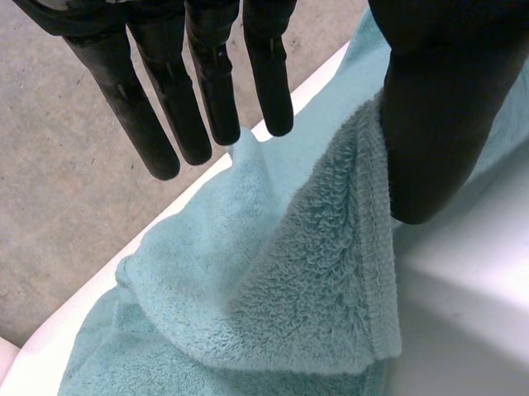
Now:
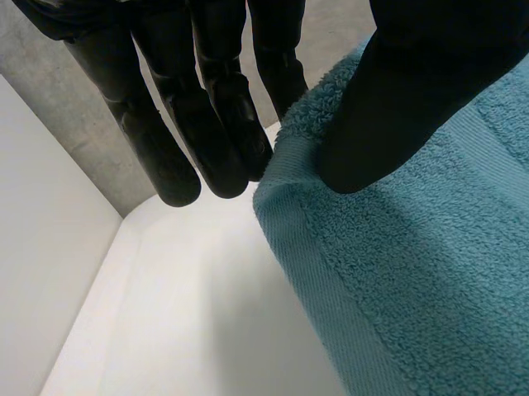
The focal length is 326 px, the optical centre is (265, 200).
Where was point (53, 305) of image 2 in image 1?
out of view
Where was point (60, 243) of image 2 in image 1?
out of view
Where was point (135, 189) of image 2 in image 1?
[34, 302]
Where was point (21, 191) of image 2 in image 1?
out of view
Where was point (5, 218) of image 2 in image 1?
out of view
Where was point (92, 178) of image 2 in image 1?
out of view
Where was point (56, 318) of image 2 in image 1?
out of view
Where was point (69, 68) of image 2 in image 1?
out of view
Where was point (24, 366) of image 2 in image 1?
out of view
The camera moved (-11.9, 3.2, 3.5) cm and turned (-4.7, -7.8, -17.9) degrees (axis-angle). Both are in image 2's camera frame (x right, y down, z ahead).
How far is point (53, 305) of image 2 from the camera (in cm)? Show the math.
Same point in image 1: out of view, so can't triangulate
Depth ≈ 34.6 cm
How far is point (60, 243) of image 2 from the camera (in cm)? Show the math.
Same point in image 1: out of view, so can't triangulate
Depth ≈ 41.4 cm
